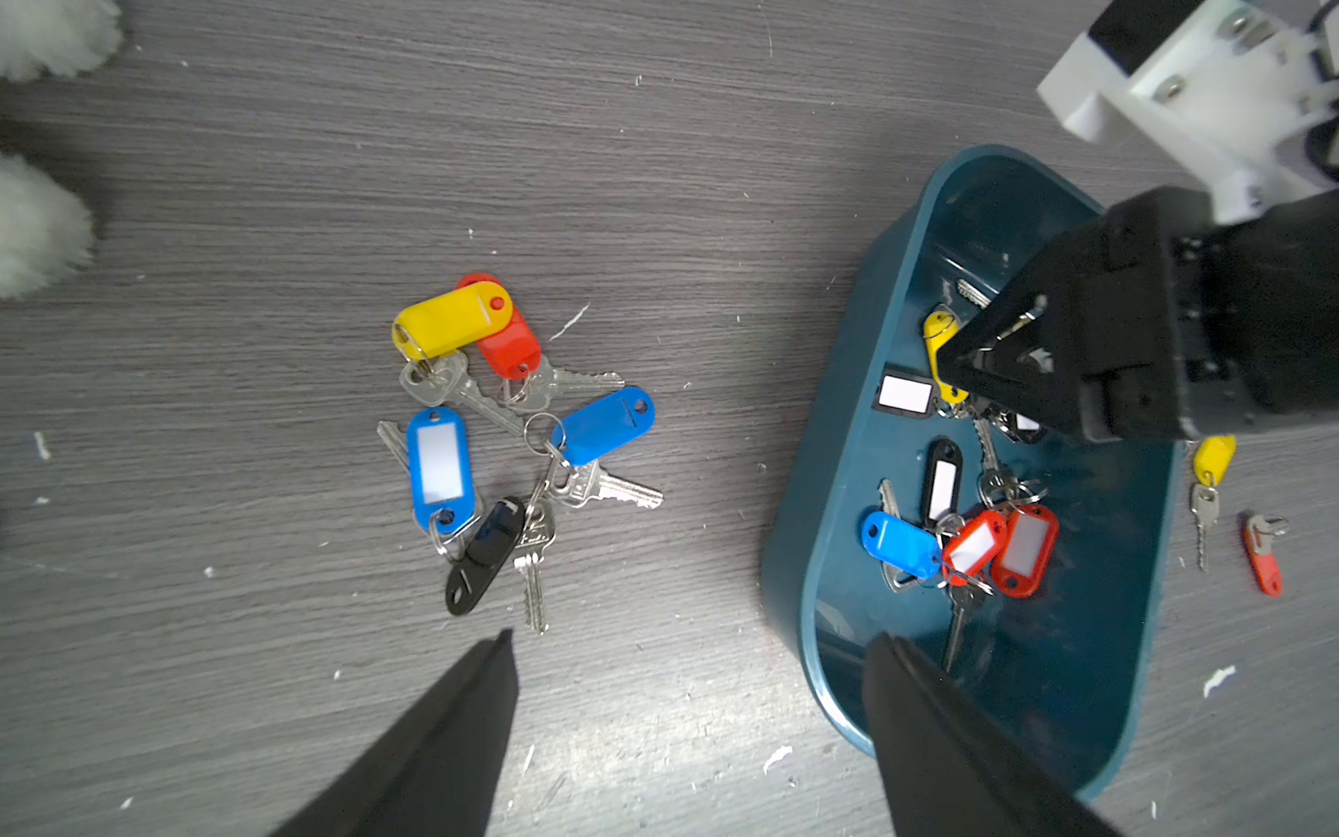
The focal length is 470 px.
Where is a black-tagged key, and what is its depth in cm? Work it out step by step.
Location: (490, 547)
Opposite edges: (448, 608), (521, 501)
Apparent size = √((521 − 448)² + (608 − 501)²) = 130 px
Physical size ≈ 5.1 cm
Distance from the camera = focal length × physical size / apparent size = 470 × 5.1 / 130 = 18.4 cm
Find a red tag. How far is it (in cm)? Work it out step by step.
Location: (1034, 527)
Opposite edges: (1008, 595), (1041, 506)
Apparent size = √((1041 − 1008)² + (595 − 506)²) = 95 px
Physical size ≈ 4.9 cm
Distance from the camera = focal length × physical size / apparent size = 470 × 4.9 / 95 = 24.2 cm
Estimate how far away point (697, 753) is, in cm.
21.1
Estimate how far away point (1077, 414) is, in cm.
14.4
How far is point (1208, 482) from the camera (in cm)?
31.2
